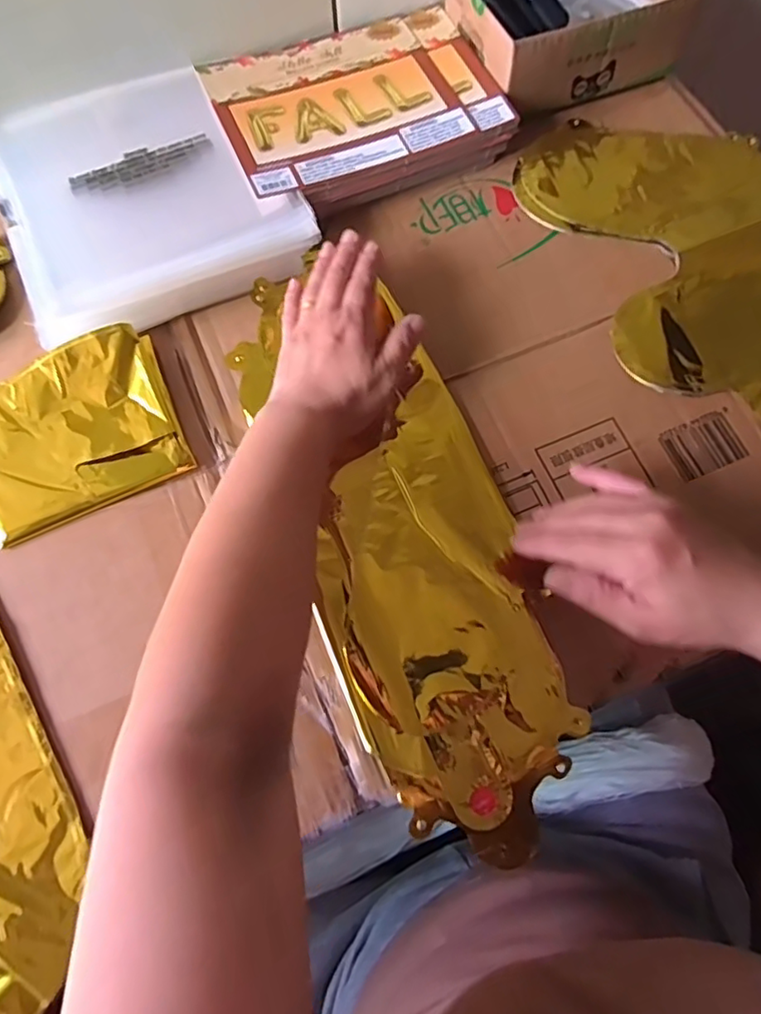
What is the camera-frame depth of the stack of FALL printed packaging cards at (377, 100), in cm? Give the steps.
Edge pixels: (234, 151), (486, 69)
True span parallel to the image plane ~ 22.6 cm
Span in the image = sqrt((486 - 234)**2 + (151 - 69)**2) = 265 px
Focal length ~ 590 px
Depth = focal length * true span / span in the image = 590 * 22.6 / 265 = 50.3 cm
